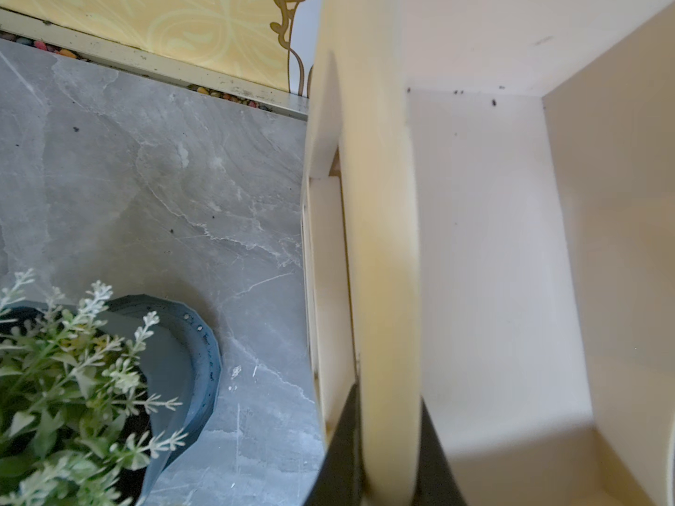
### How far into the scene is the potted plant near [50, 389], counting from the camera in centimeters? Digits only.
13.8

### How far is the potted plant near [50, 389] displaced sideways from the gripper fingers in centimeters? Digits only. Count left as positive.
14.5

